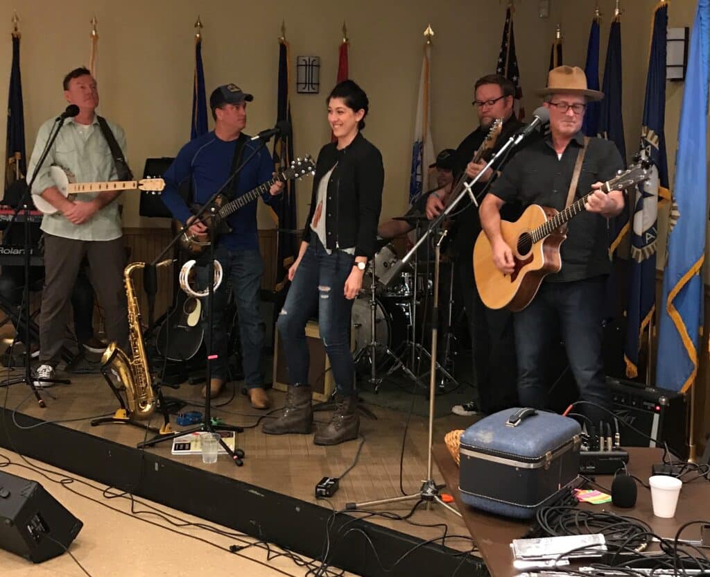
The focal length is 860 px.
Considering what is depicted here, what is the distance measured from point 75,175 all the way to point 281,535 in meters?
2.52

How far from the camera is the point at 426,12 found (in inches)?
266

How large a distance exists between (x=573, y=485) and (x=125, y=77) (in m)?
5.35

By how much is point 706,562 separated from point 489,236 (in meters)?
1.99

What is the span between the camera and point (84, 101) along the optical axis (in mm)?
4789

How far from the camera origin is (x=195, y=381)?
5102 millimetres

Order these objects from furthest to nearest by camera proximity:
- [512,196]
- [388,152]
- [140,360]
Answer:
[388,152] → [140,360] → [512,196]

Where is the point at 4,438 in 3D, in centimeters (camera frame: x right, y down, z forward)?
(-179, 77, 437)

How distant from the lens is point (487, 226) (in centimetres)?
359

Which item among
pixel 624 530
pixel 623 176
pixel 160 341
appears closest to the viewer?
pixel 624 530

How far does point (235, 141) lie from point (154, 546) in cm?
212

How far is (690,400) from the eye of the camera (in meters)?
3.83

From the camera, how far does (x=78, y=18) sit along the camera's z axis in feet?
20.9

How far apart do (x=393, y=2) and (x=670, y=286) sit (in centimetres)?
386

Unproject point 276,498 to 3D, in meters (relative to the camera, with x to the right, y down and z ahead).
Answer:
(-0.31, 0.82, 3.33)

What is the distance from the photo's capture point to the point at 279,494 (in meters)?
3.34

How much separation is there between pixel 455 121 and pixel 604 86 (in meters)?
2.29

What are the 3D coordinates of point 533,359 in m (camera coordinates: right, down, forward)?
(0.71, 0.28, 3.39)

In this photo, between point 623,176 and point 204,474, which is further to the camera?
point 204,474

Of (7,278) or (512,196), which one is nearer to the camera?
(512,196)

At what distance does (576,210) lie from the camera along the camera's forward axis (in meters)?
3.11

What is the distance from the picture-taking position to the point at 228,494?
3.48 metres
